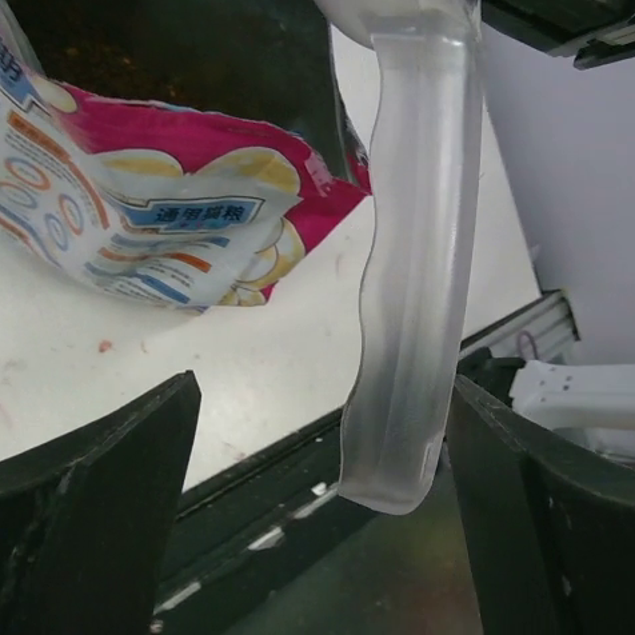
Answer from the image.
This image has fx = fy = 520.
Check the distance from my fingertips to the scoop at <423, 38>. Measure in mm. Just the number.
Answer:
92
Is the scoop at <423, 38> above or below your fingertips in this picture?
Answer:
above
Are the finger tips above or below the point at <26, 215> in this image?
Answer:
below
